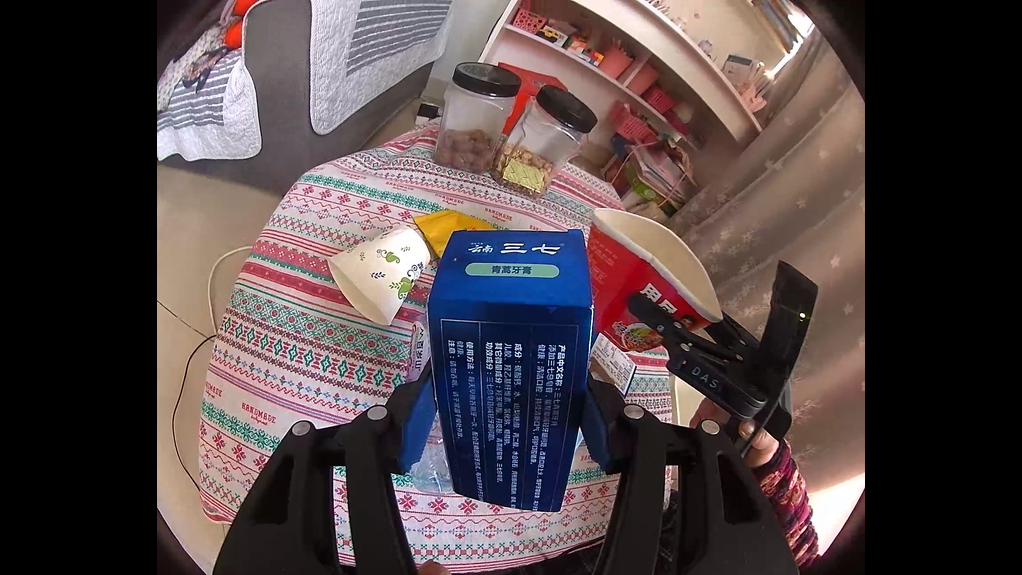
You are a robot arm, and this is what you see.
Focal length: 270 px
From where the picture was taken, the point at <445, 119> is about 311 mm away.
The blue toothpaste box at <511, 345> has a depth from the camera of 89 mm.
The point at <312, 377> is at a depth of 192 mm.
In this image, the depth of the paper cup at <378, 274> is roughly 216 mm.
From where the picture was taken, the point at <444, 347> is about 93 mm away.
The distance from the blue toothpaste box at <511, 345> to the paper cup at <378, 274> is 171 mm.
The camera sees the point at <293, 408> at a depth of 170 mm.
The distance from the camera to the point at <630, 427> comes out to 68 mm.
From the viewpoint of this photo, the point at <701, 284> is 191 mm away.
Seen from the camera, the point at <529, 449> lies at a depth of 97 mm.
